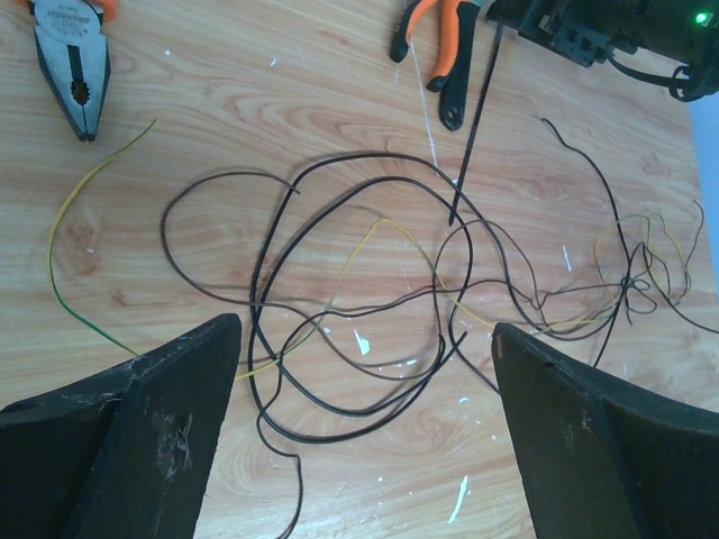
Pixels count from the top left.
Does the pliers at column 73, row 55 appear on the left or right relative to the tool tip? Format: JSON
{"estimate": "left"}
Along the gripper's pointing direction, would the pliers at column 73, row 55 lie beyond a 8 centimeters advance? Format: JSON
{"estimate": true}
